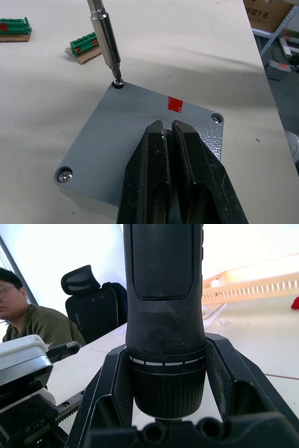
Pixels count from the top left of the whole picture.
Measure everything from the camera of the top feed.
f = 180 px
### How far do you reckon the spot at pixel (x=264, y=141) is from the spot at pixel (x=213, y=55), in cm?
12.7

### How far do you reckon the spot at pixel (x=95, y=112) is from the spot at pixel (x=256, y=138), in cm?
15.6

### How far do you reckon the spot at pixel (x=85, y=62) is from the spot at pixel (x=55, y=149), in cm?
10.2

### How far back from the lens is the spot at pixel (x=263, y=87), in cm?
22.7

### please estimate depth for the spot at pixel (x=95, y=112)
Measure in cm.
10.7

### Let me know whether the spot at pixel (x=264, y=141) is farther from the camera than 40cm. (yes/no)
no

